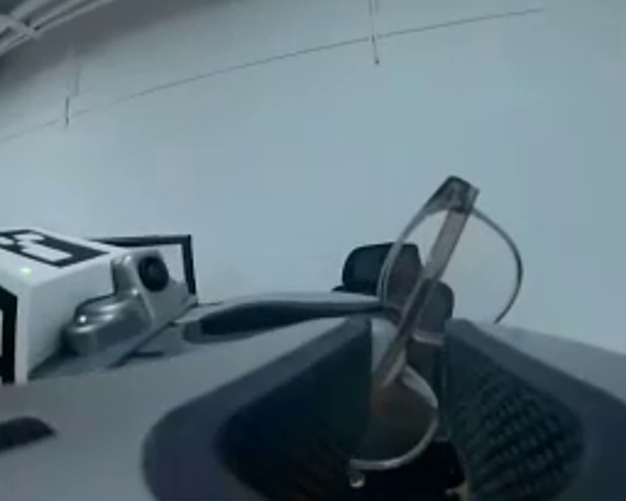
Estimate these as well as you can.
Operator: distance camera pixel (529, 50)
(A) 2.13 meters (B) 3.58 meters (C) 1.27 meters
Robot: (C)
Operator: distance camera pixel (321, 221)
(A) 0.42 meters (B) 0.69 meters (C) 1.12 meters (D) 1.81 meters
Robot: (D)
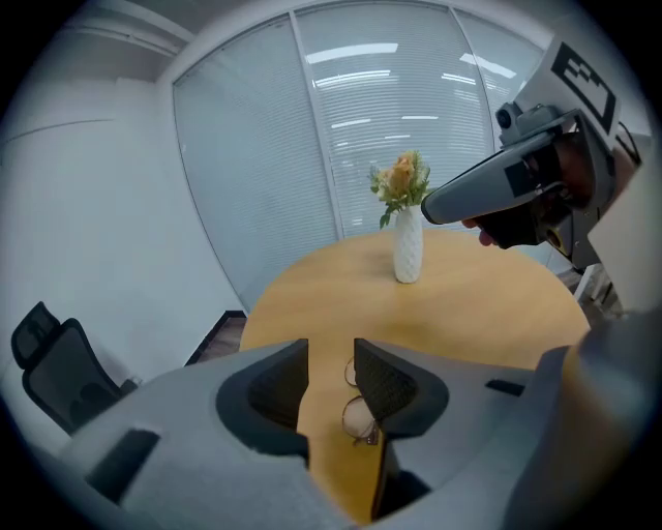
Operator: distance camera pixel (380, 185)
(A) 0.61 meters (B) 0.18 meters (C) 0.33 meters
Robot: (C)
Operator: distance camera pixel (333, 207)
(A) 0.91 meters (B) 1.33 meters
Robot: (A)
